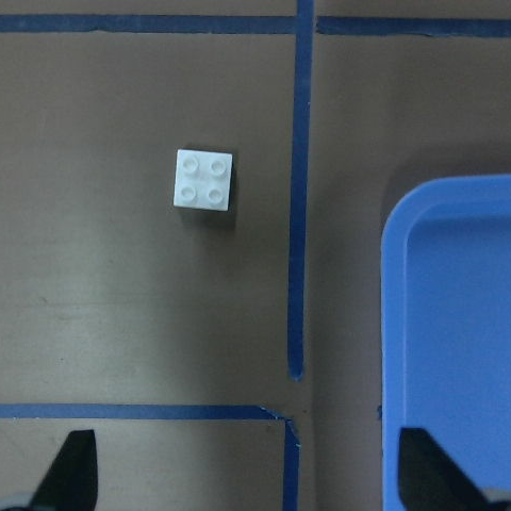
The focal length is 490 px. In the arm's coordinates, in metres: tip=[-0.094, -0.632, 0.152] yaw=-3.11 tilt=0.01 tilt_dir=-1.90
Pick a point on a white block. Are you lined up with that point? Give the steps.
White block: pixel (202, 172)
Spot straight below the gripper: (231, 320)
Gap right in the picture ≈ -0.016 m
Gap up in the picture ≈ 0.094 m
Picture right, in the arm's axes = (cos(yaw), sin(yaw)) = (cos(-3.11), sin(-3.11)) = (-1.000, -0.032)
Picture up, in the arm's axes = (-sin(yaw), cos(yaw)) = (0.032, -1.000)
Move = gap right × picture right + gap up × picture up = -0.016 × (-1.000, -0.032) + 0.094 × (0.032, -1.000) = (0.019, -0.093) m
Goal = tip + move = (-0.094, -0.632) + (0.019, -0.093) = (-0.075, -0.725) m
Length of the move = √(0.019² + (-0.093)²) = 0.095 m
Lined up (within 0.02 m)? 0.095 ≥ 0.02, so no
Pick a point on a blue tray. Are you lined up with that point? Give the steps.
Blue tray: pixel (465, 252)
Spot straight below the gripper: (231, 320)
Gap right in the picture ≈ 0.147 m
Gap up in the picture ≈ 0.041 m
Picture right, in the arm's axes = (cos(yaw), sin(yaw)) = (cos(-3.11), sin(-3.11)) = (-1.000, -0.032)
Picture up, in the arm's axes = (-sin(yaw), cos(yaw)) = (0.032, -1.000)
Move = gap right × picture right + gap up × picture up = 0.147 × (-1.000, -0.032) + 0.041 × (0.032, -1.000) = (-0.146, -0.046) m
Goal = tip + move = (-0.094, -0.632) + (-0.146, -0.046) = (-0.240, -0.678) m
Length of the move = √((-0.146)² + (-0.046)²) = 0.153 m
Lined up (within 0.02 m)? 0.153 ≥ 0.02, so no
